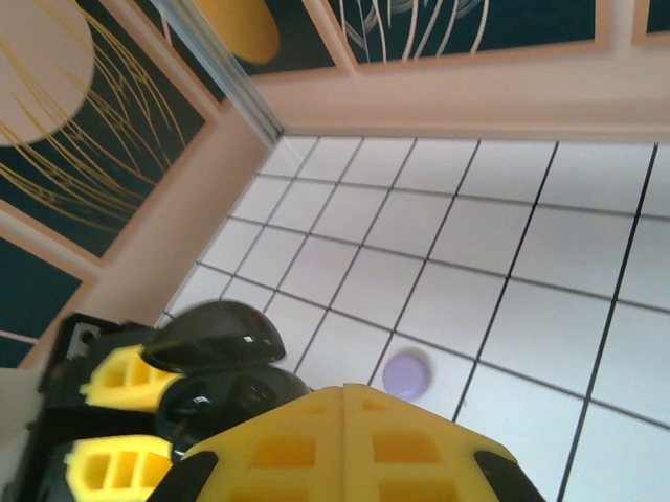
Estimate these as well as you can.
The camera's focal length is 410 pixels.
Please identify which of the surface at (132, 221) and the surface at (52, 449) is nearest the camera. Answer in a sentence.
That would be the surface at (52, 449).

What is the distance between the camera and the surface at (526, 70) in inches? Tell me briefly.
19.3 inches, roughly.

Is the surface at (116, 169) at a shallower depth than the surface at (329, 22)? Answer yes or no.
no

